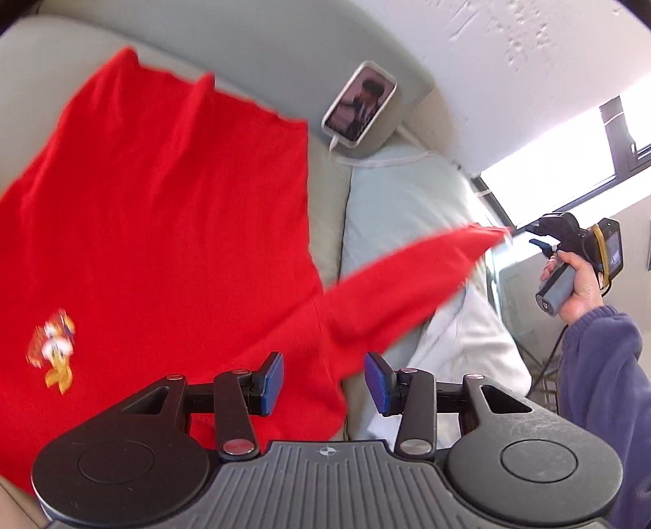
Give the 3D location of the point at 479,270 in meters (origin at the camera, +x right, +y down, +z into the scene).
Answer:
(0.274, -0.028, 0.504)

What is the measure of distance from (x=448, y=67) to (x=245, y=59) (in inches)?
17.48

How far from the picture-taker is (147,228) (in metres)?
0.238

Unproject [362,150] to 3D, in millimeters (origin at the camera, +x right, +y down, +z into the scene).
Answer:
(63, -259, 537)

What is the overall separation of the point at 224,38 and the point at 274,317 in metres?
0.473

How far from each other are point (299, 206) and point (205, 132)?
16.1cm

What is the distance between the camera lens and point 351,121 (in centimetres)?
49.2

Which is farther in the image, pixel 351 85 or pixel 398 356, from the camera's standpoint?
pixel 351 85

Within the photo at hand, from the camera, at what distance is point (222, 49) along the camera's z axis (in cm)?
37.3

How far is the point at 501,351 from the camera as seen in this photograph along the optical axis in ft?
1.200

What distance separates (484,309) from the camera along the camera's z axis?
0.392 meters

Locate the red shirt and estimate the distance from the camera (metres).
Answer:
(162, 227), 0.250 metres

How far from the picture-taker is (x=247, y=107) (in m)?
0.392

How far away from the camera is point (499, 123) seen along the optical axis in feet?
2.005

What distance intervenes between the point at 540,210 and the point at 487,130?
0.533 m

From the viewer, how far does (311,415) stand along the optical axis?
25.6 cm

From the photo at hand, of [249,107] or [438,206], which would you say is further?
[438,206]
